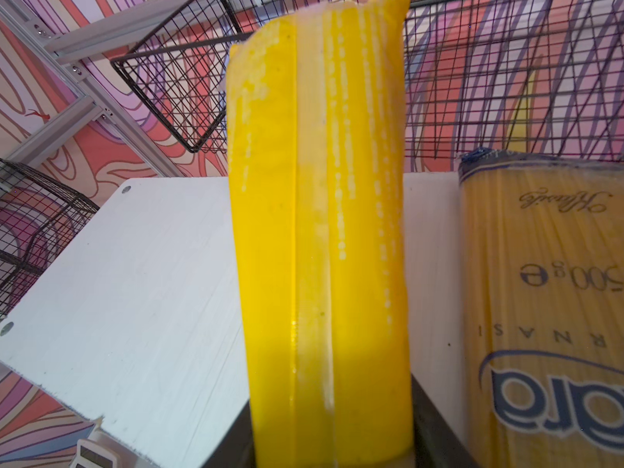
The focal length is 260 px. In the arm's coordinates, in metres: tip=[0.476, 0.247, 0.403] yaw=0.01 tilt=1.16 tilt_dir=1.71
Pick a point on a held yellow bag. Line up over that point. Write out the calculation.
Held yellow bag: pixel (318, 243)
Spot straight below the gripper: (329, 382)
Error right in the picture ≈ 0.014 m (as if seen from straight overhead; perspective puts the point's pixel left of the landing spot)
Error up in the picture ≈ 0.017 m
Picture right, in the arm's axes = (cos(yaw), sin(yaw)) = (cos(0.01), sin(0.01)) = (1.000, 0.010)
Picture up, in the arm's axes = (-sin(yaw), cos(yaw)) = (-0.010, 1.000)
Move = error right × picture right + error up × picture up = 0.014 × (1.000, 0.010) + 0.017 × (-0.010, 1.000) = (0.014, 0.017) m
Target = tip + move = (0.476, 0.247) + (0.014, 0.017) = (0.490, 0.264) m
Distance to move = √(0.014² + 0.017²) = 0.022 m
Lined up to begin with (within 0.02 m)? 0.022 ≥ 0.02, so no
